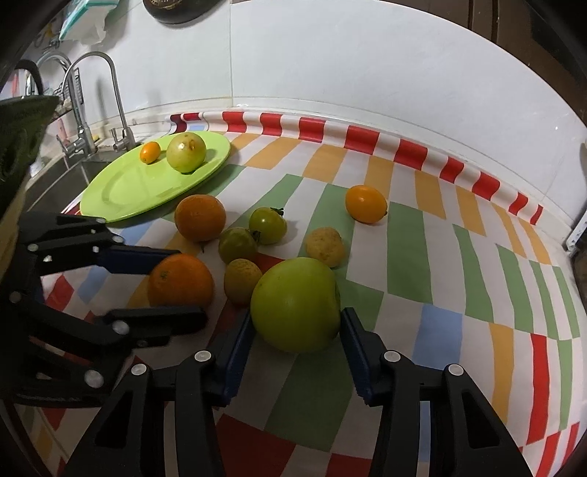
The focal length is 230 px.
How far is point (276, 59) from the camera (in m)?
0.248
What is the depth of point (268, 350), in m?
0.121
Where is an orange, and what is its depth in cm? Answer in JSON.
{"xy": [365, 204], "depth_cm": 18.2}
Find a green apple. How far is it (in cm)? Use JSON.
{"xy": [296, 300], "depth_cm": 9.5}
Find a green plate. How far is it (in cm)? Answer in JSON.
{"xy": [129, 188], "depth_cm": 22.5}
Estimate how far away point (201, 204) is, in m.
0.153
